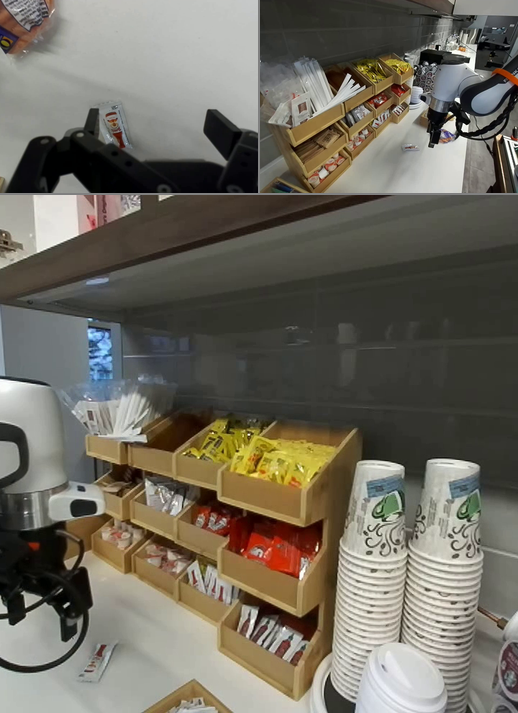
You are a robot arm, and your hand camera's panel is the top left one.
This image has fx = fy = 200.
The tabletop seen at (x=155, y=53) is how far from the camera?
It's about 9.4 in away.
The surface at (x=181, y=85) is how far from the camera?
It's about 10.3 in away.
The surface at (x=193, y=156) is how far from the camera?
It's about 12.5 in away.
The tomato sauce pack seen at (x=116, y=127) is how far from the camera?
It's about 10.8 in away.
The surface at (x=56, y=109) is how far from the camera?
It's about 10.0 in away.
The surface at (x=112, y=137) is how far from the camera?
It's about 11.1 in away.
